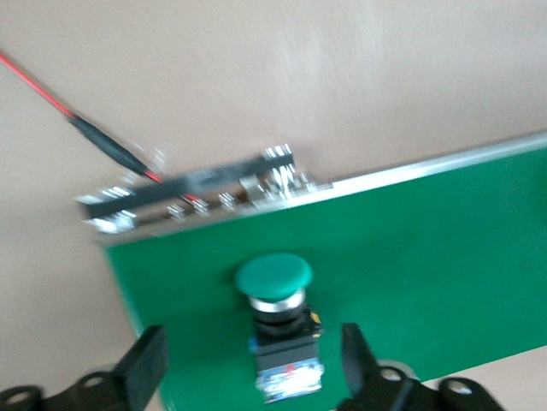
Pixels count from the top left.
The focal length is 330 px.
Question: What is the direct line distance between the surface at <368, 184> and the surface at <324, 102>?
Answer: about 8 cm

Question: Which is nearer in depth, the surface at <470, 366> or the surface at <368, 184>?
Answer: the surface at <368, 184>

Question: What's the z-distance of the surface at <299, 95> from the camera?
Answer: about 24 cm

